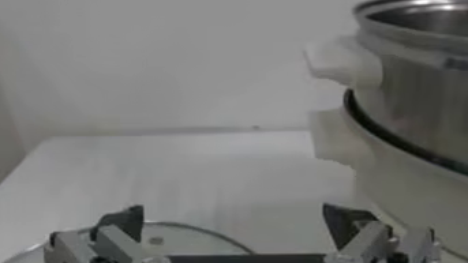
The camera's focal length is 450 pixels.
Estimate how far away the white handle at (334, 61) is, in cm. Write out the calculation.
Real size ≈ 4.8 cm
Edge pixels: (306, 61), (378, 61)
Size in pixels = 378 − 306 = 72 px
Distance from the camera = focal length × real size / size in pixels = 450 × 4.8 / 72 = 30.0 cm
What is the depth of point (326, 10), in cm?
65.0
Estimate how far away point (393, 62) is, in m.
0.275
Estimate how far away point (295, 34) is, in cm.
66.5
